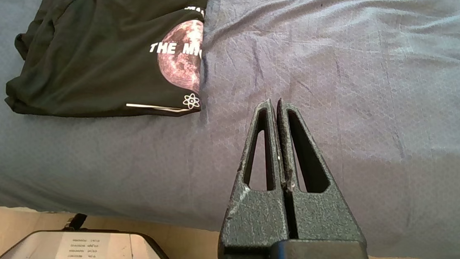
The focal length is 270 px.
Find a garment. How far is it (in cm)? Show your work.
Pixel: (106, 38)
Opposite edges: (26, 32), (202, 44)
Size in pixels = √((202 − 26)² + (44 − 32)²) = 176 px
Real size ≈ 26.4 cm
Distance from the camera = focal length × real size ÷ size in pixels = 270 × 26.4 ÷ 176 = 40.5 cm
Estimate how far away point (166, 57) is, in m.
0.367
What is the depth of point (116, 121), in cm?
33.5
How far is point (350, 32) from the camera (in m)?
0.395
